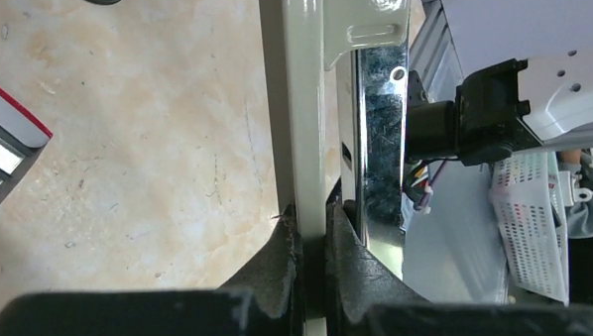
Between the surface at [113, 87] and the surface at [25, 41], how far is it, in inches?
Answer:
1.7 inches
How far does the surface at [471, 153] lie from the point of view of this shot, in inches?
Answer:
16.1 inches
Depth comparison between the surface at [373, 179] and the surface at [113, 87]: which is farther?
Answer:
the surface at [113, 87]
Along the optical axis, what's the offset from the surface at [25, 41] to the surface at [524, 102], in inches?
Answer:
6.9 inches
Tell me if the surface at [75, 158] is nearer to the camera than 14 inches. Return a boolean.
Answer:
true
What's the distance between the surface at [471, 153] and the surface at [524, 102], in inches?
Answer:
2.7 inches
the camera and the surface at [243, 87] more than 7.4 inches apart? Return a boolean.
Answer:
true
